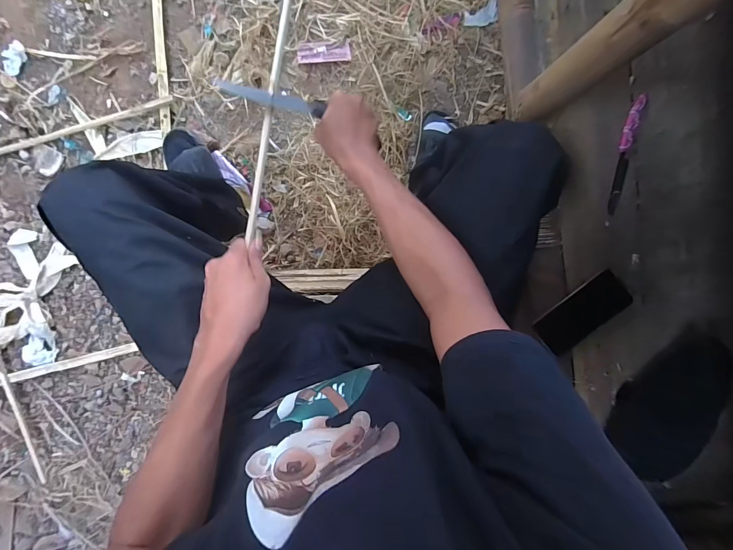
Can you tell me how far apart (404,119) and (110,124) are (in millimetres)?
720

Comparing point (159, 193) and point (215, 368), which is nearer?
point (215, 368)

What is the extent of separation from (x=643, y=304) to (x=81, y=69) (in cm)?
131.5

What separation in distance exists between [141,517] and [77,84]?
101.0cm

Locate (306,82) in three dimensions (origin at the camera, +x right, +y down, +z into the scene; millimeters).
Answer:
(-146, -468, 843)

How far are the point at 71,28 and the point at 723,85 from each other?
1323 mm

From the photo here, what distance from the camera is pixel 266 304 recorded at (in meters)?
0.38

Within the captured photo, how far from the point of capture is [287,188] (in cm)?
86.2

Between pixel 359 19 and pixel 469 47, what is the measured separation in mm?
266

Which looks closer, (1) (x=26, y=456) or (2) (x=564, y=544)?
(2) (x=564, y=544)

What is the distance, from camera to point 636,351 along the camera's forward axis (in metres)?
0.60

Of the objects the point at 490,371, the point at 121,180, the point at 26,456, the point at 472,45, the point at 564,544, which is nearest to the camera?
the point at 564,544

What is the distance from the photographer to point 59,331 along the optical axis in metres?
0.92

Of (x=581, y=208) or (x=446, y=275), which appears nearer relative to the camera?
(x=446, y=275)

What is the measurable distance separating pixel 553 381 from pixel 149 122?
1.00 m

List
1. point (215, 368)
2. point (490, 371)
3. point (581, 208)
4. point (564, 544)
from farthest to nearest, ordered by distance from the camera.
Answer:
point (581, 208) > point (215, 368) > point (490, 371) > point (564, 544)

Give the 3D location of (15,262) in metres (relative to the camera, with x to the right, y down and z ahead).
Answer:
(-0.914, -0.032, 0.903)

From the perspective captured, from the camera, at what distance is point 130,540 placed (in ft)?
0.99

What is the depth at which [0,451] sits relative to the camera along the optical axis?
962mm

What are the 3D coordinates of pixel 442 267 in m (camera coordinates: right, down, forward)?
(0.078, -0.008, 0.357)

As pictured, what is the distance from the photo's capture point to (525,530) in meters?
0.17

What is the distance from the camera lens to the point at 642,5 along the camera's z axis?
331 millimetres

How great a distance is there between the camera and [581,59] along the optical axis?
1.385 ft
